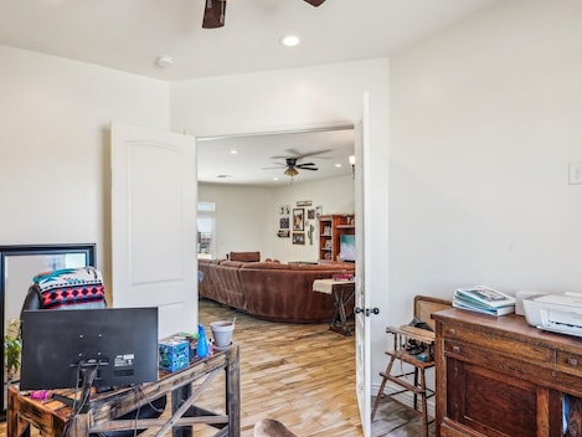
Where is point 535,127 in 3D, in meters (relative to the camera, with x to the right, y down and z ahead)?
(1.41, -0.53, 2.32)

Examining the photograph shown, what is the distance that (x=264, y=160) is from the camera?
693 centimetres

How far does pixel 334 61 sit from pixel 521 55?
1341mm

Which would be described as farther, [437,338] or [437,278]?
[437,278]

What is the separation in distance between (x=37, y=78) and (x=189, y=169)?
1362mm

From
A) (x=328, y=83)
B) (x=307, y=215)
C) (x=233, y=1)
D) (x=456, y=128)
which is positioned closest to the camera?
(x=233, y=1)

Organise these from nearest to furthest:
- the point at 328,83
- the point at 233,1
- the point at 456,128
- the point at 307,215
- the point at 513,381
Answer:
the point at 513,381 → the point at 233,1 → the point at 456,128 → the point at 328,83 → the point at 307,215

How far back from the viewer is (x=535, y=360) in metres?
1.80

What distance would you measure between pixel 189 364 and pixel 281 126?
2.17 m

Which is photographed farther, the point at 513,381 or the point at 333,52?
the point at 333,52

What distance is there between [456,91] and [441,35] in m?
0.44

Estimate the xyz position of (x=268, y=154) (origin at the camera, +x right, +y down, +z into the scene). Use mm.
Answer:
(-394, -1079, 6396)

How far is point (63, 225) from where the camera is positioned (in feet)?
9.65

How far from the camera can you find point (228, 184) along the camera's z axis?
10.1 m

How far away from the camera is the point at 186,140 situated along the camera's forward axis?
11.1 ft

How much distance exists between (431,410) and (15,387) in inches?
103

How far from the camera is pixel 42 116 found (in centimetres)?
288

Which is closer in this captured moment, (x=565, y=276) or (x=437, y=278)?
(x=565, y=276)

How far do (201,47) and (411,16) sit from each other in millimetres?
1499

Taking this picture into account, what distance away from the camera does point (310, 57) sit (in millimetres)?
3109

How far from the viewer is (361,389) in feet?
8.54

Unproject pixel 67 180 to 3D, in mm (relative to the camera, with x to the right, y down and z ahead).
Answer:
(-1823, -309, 2971)

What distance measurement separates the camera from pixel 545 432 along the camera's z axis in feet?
5.82
